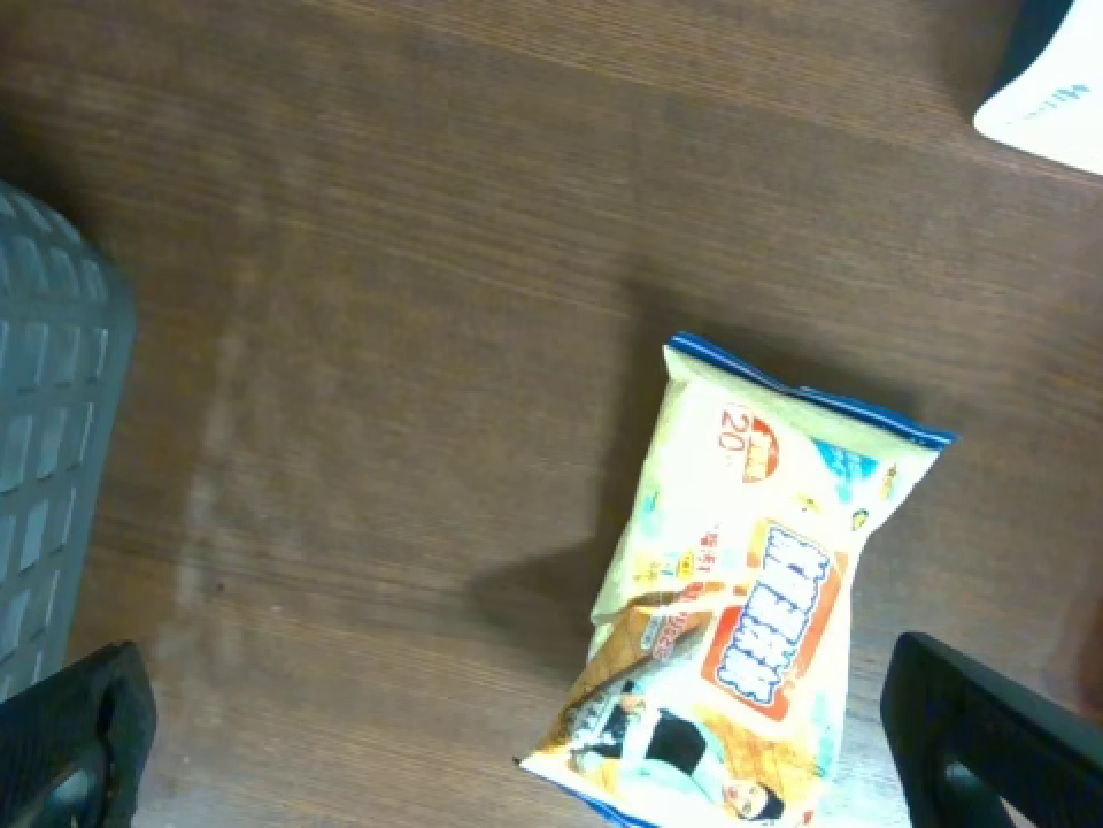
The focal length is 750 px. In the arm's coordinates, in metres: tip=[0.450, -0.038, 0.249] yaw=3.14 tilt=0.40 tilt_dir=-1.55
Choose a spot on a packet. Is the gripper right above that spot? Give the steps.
Packet: at (692, 737)
Spot straight below the gripper: (527, 455)
Gap right in the image ≈ 0.070 m
Gap up in the image ≈ -0.113 m
Image right, in the arm's axes = (cos(yaw), sin(yaw)) = (cos(3.14), sin(3.14)) = (-1.000, 0.002)
Image up, in the arm's axes = (-sin(yaw), cos(yaw)) = (-0.002, -1.000)
Move = gap right × image right + gap up × image up = 0.070 × (-1.000, 0.002) + (-0.113) × (-0.002, -1.000) = (-0.070, 0.113) m
Target = tip + move = (0.450, -0.038) + (-0.070, 0.113) = (0.380, 0.075) m
Distance to move = √((-0.070)² + 0.113²) = 0.133 m
Lined up (within 0.02 m)? 0.133 ≥ 0.02, so no
